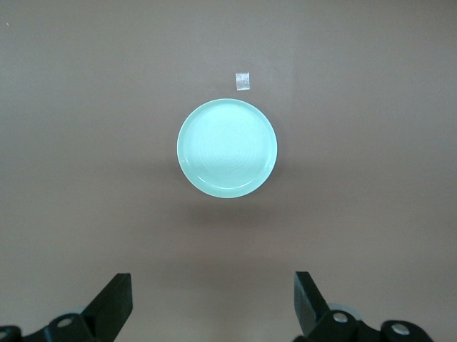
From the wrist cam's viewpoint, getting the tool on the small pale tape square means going up.
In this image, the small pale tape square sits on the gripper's right.
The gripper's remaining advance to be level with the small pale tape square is 359 mm.
